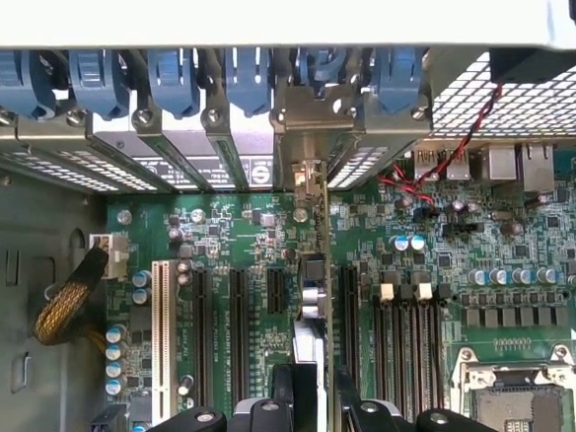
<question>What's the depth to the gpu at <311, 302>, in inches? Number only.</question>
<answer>5.5</answer>
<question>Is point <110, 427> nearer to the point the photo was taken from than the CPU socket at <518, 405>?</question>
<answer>Yes</answer>
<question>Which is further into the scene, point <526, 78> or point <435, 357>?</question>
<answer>point <435, 357></answer>
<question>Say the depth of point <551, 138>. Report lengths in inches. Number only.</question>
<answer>7.7</answer>
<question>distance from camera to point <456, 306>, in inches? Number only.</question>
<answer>8.8</answer>
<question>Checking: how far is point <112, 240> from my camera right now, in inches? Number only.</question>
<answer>7.7</answer>
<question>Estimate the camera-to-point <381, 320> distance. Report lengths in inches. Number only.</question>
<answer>8.6</answer>
